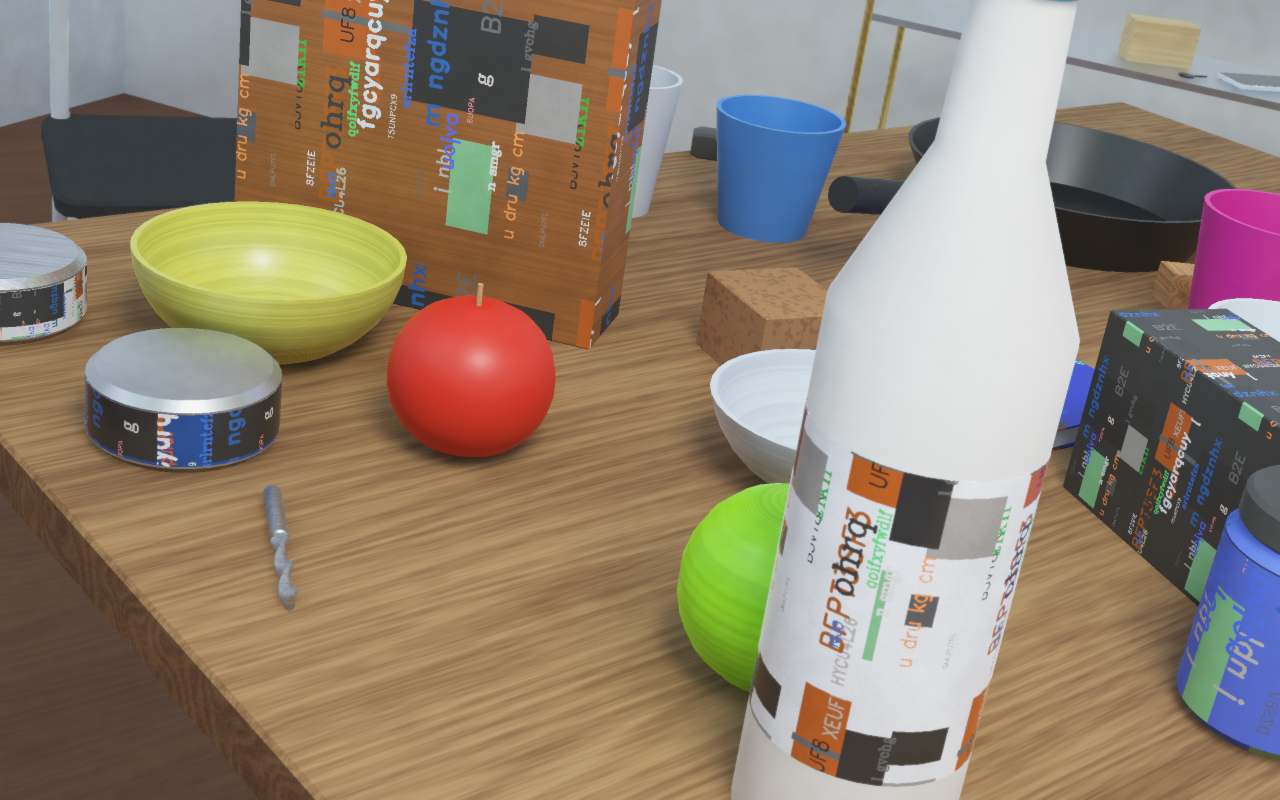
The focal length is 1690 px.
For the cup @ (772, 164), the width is 73 mm.
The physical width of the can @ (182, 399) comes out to 83 mm.
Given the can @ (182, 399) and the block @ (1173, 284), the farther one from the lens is the block.
